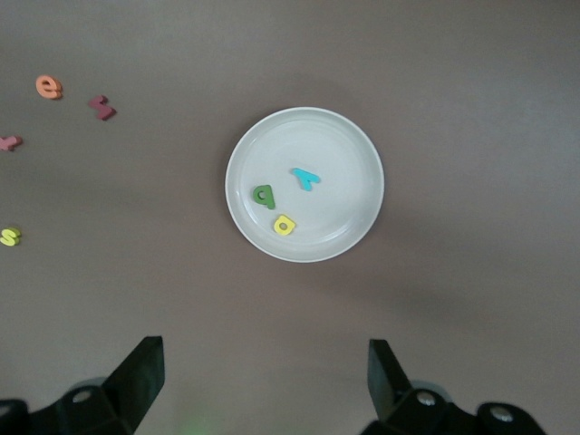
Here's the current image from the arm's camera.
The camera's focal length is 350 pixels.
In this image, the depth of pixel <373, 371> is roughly 0.140 m.
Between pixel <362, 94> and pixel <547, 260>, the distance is 0.350 m.
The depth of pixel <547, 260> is 0.489 m.
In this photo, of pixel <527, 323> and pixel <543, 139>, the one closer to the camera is pixel <543, 139>.
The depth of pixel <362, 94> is 0.429 m.
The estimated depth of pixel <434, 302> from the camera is 0.511 m.
